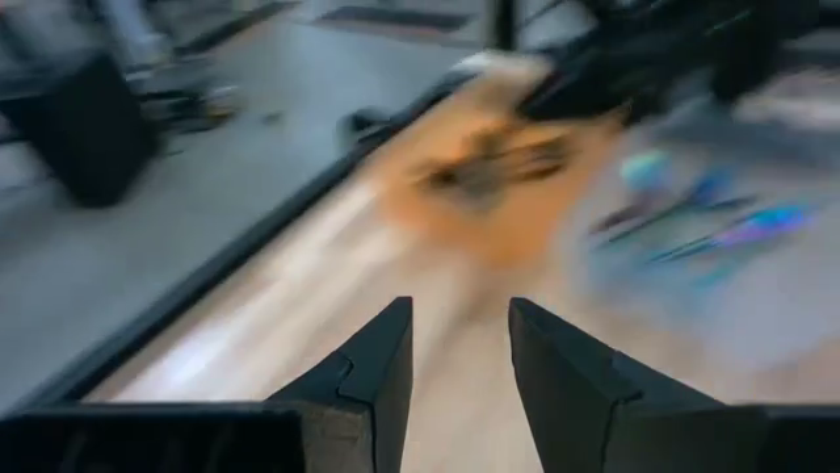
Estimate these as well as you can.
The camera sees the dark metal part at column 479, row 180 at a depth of 49.8 centimeters.
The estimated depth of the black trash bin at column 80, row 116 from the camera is 194.0 centimeters.
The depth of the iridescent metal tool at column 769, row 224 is 39.9 centimeters.
